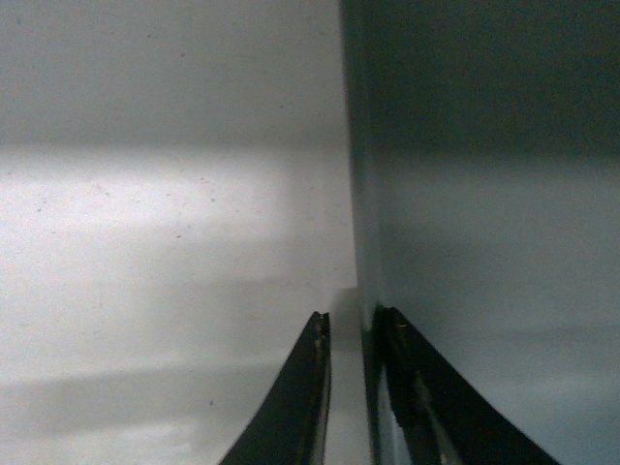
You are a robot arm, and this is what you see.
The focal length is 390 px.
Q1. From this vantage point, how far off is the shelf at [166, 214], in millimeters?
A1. 109 mm

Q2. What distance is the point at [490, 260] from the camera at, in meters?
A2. 0.108 m

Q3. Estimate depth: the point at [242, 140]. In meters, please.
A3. 0.114 m

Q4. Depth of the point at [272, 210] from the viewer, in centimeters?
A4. 11.2 cm

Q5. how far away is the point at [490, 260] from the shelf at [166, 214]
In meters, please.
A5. 0.091 m

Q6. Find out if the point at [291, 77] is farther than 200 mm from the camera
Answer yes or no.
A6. no

